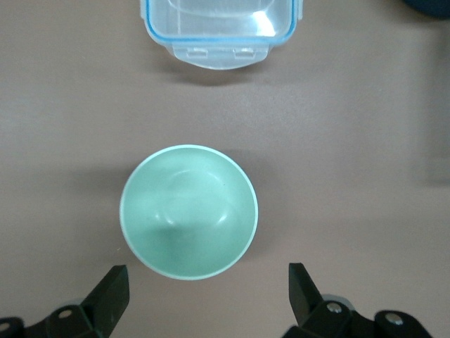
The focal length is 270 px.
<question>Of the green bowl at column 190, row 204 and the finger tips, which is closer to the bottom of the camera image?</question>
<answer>the finger tips</answer>
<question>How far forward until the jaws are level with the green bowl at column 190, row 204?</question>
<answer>approx. 0.146 m</answer>
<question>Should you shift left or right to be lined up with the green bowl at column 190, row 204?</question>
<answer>left</answer>
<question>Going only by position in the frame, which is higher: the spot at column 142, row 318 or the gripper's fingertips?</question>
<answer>the gripper's fingertips</answer>
